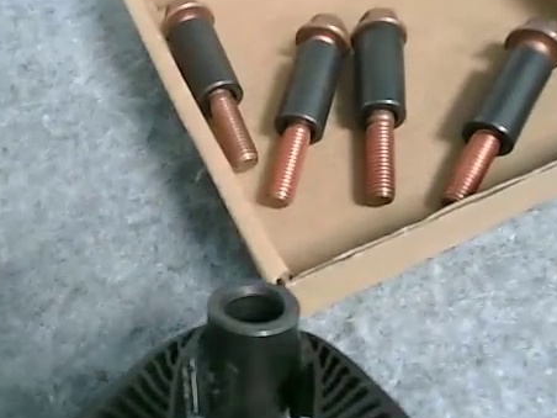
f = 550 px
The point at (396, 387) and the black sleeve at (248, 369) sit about 65 millimetres from each other.
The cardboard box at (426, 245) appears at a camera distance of 156 millimetres.
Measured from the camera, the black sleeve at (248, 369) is 108 millimetres away.
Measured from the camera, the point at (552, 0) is 208 millimetres away.
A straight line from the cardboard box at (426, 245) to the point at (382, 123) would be 47 millimetres long.
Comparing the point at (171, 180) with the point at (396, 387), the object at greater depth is the point at (171, 180).
